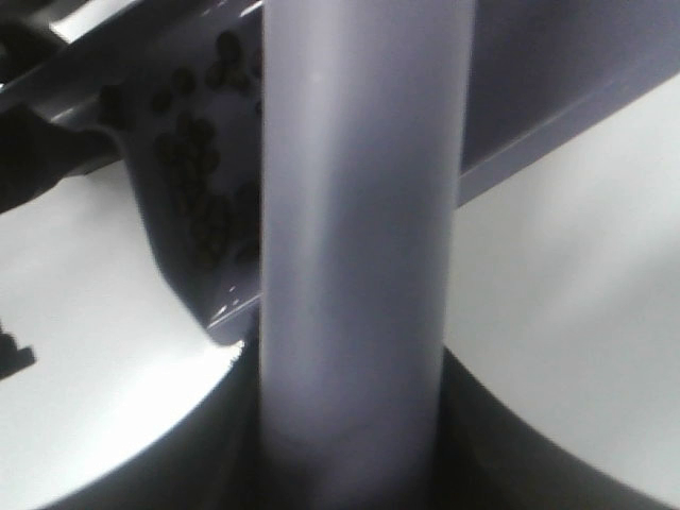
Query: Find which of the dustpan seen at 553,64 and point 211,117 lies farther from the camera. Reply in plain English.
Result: Of the dustpan seen at 553,64 and point 211,117, the one farther from the camera is point 211,117.
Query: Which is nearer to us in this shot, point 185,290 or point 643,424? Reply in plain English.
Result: Between point 185,290 and point 643,424, the lens is nearest to point 643,424.
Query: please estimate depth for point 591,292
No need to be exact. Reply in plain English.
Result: Point 591,292 lies at roughly 16 centimetres from the camera.
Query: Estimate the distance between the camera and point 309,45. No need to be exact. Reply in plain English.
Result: The distance between the camera and point 309,45 comes out to 8 centimetres.
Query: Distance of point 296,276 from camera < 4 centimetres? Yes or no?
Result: No.
